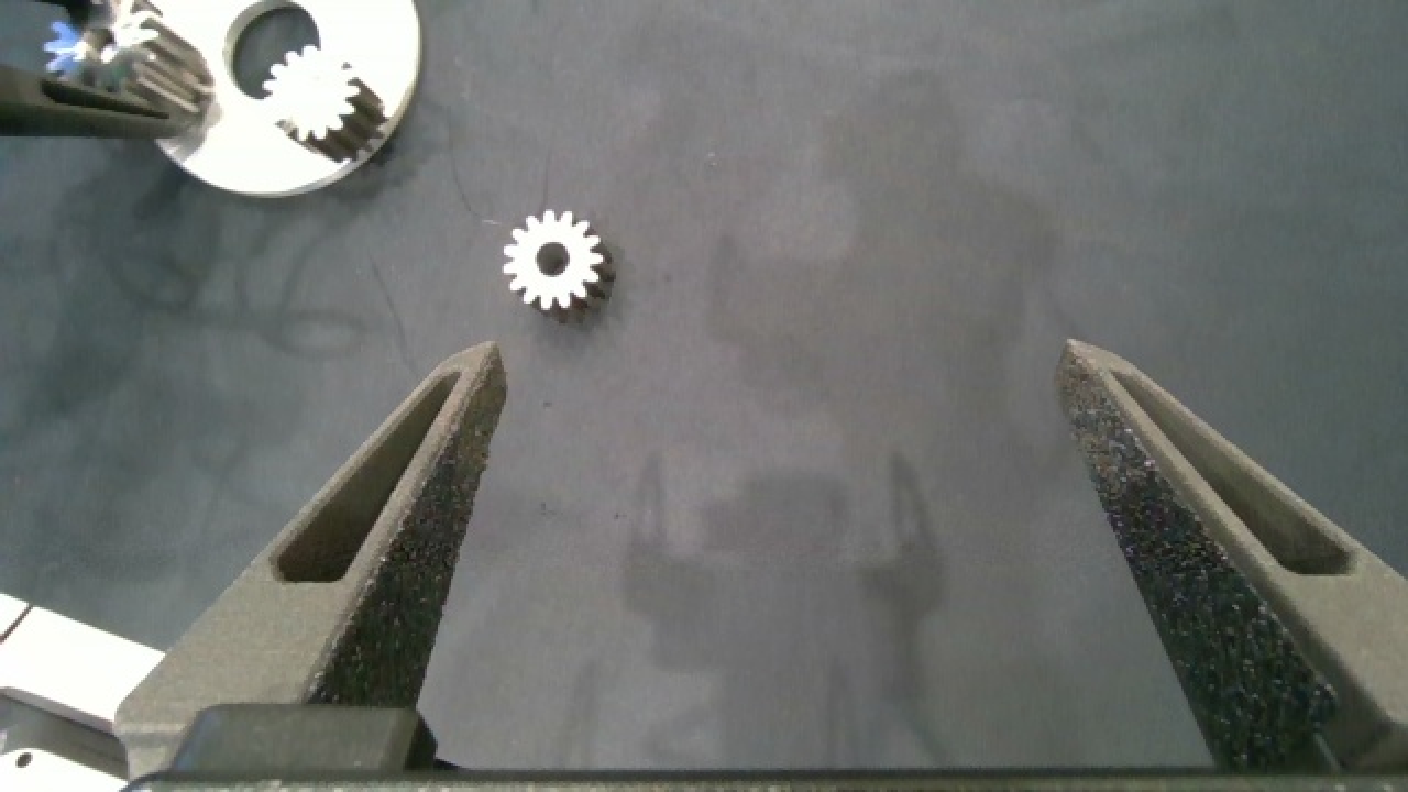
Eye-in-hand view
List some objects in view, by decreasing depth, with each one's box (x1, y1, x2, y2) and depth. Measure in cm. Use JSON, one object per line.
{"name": "small white gear", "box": [504, 211, 616, 321], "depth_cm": 30.9}
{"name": "small white gear", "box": [264, 46, 387, 161], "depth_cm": 30.3}
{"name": "small white gear", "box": [44, 0, 211, 119], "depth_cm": 29.8}

